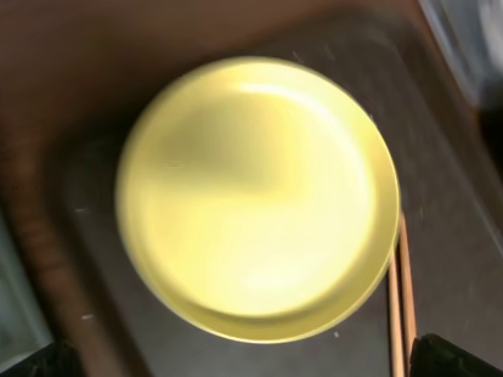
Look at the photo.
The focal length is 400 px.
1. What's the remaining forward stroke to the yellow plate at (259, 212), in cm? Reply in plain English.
In the gripper's forward direction, the gap from the tips to the yellow plate at (259, 212) measures 17.7 centimeters.
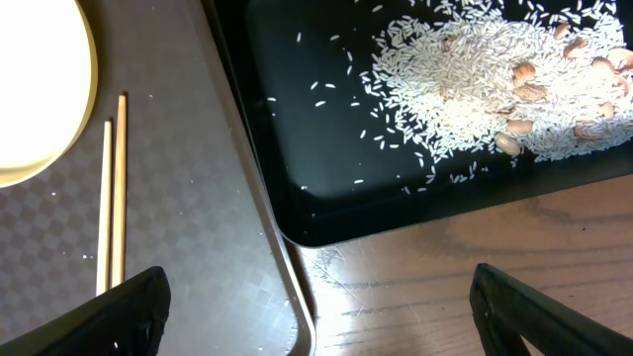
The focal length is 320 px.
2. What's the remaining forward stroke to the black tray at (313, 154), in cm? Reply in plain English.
In the gripper's forward direction, the gap from the tips to the black tray at (313, 154) measures 15.3 centimeters.
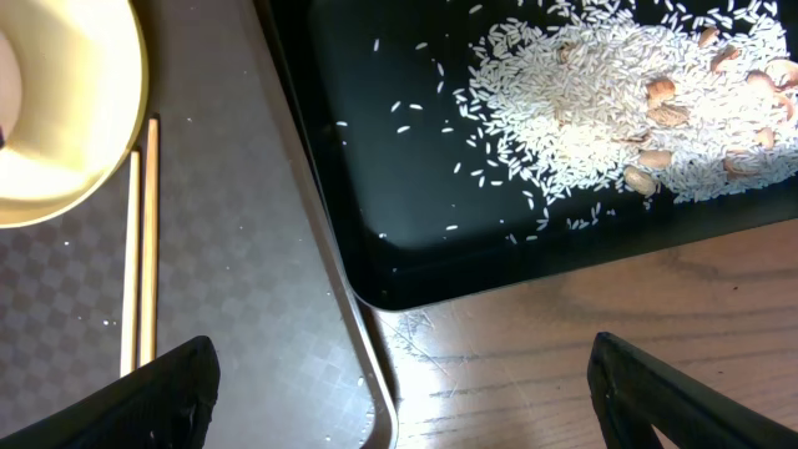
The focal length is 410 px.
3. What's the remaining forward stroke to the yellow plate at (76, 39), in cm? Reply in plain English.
In the gripper's forward direction, the gap from the tips to the yellow plate at (76, 39) measures 17.6 centimeters.
